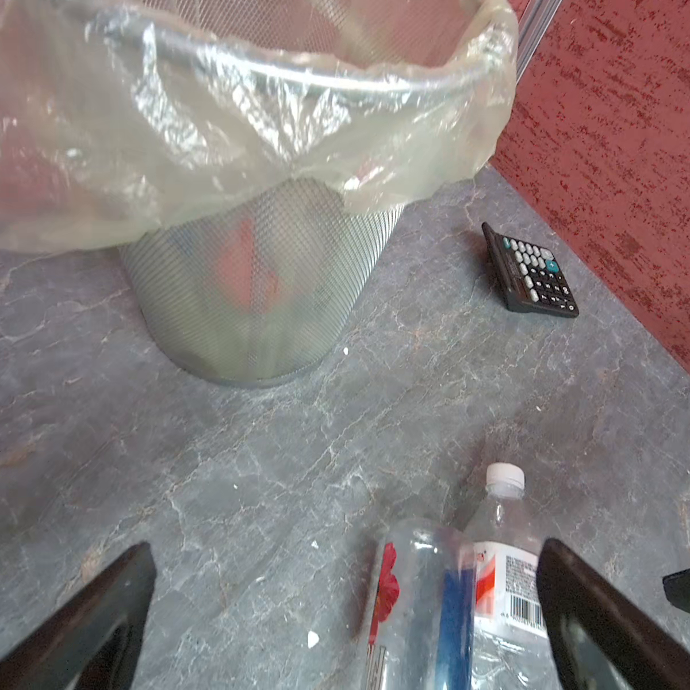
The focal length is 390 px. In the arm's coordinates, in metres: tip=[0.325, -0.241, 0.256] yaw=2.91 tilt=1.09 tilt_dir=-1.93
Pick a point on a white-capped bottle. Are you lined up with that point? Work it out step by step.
White-capped bottle: at (508, 595)
Going straight down, the gripper lands at: (265, 612)
Offset right in the image ≈ 0.167 m
Offset up in the image ≈ 0.006 m
Image right, in the arm's axes = (cos(yaw), sin(yaw)) = (cos(2.91), sin(2.91)) = (-0.973, 0.230)
Image up, in the arm's axes = (-sin(yaw), cos(yaw)) = (-0.230, -0.973)
Move = offset right × image right + offset up × image up = 0.167 × (-0.973, 0.230) + 0.006 × (-0.230, -0.973) = (-0.164, 0.033) m
Goal = tip + move = (0.325, -0.241) + (-0.164, 0.033) = (0.161, -0.208) m
Distance to move = √((-0.164)² + 0.033²) = 0.167 m
Lined up (within 0.02 m)? 0.167 ≥ 0.02, so no
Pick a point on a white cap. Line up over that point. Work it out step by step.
White cap: at (504, 472)
Going straight down, the gripper lands at: (265, 612)
Offset right in the image ≈ 0.198 m
Offset up in the image ≈ 0.096 m
Image right, in the arm's axes = (cos(yaw), sin(yaw)) = (cos(2.91), sin(2.91)) = (-0.973, 0.230)
Image up, in the arm's axes = (-sin(yaw), cos(yaw)) = (-0.230, -0.973)
Move = offset right × image right + offset up × image up = 0.198 × (-0.973, 0.230) + 0.096 × (-0.230, -0.973) = (-0.215, -0.048) m
Goal = tip + move = (0.325, -0.241) + (-0.215, -0.048) = (0.110, -0.289) m
Distance to move = √((-0.215)² + (-0.048)²) = 0.220 m
Lined up already (within 0.02 m)? 0.220 ≥ 0.02, so no
